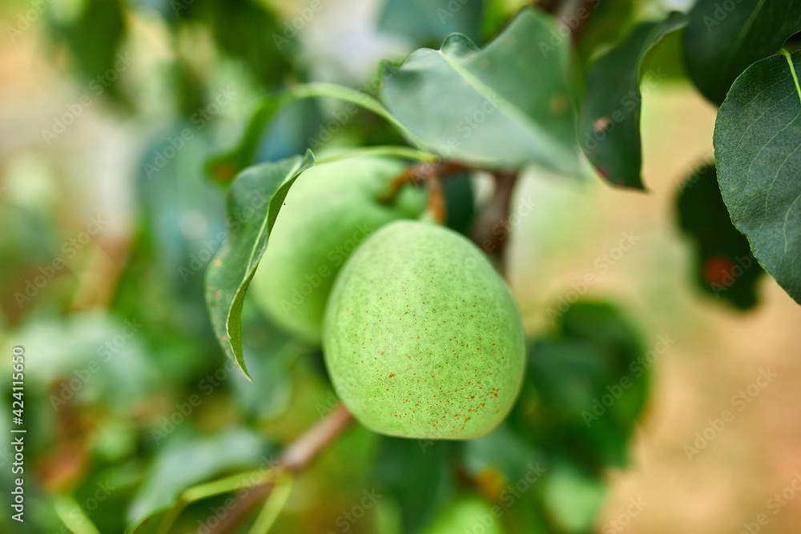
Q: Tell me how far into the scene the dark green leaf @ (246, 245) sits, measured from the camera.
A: 20.3 cm
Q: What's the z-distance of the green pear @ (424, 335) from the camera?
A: 20.1 cm
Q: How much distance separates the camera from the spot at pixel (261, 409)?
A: 34.3 cm
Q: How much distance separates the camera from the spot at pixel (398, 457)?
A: 32.5 cm
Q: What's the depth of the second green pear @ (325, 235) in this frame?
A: 25.3 cm
